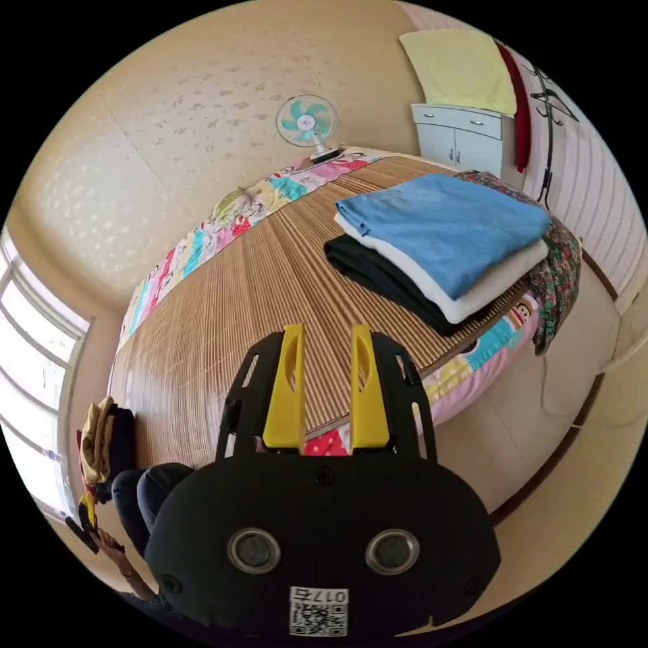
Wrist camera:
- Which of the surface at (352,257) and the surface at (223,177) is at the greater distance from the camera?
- Measured from the camera, the farther of the surface at (352,257) and the surface at (223,177) is the surface at (223,177).
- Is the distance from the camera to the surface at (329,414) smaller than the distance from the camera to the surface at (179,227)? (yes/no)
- Yes.
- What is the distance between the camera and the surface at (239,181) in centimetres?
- The distance from the camera to the surface at (239,181) is 109.7 cm.
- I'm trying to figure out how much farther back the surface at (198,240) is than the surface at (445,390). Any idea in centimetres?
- The surface at (198,240) sits deeper in the scene than the surface at (445,390), by 76.8 cm.
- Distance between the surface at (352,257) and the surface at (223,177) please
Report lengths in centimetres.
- Measured in 3D, the distance from the surface at (352,257) to the surface at (223,177) is 143.5 cm.
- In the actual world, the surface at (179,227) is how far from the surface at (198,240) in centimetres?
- The distance separating the surface at (179,227) and the surface at (198,240) is roughly 43.9 cm.
